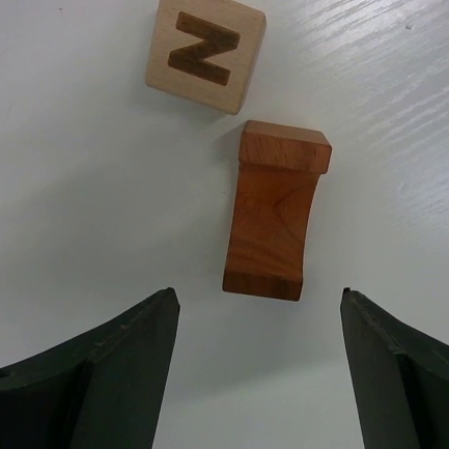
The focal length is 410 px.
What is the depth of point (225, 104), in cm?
12.4
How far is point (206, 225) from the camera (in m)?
0.172
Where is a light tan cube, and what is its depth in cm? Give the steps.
Position in the image: (205, 41)
Edges: (154, 34), (254, 64)
Apparent size = sqrt((254 - 154)^2 + (64 - 34)^2) = 104 px
Physical size ≈ 3.0 cm
Depth = focal length * physical size / apparent size = 410 * 3.0 / 104 = 11.8 cm
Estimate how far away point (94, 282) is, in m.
0.184
